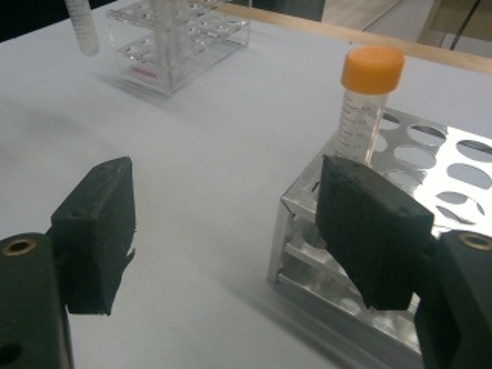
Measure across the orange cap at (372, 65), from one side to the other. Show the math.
True size ≈ 1.9 cm
Edges: (372, 46), (372, 94)
Size in pixels = 94 - 46 = 48 px
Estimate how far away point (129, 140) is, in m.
0.30
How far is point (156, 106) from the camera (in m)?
0.34
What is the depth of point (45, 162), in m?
0.29
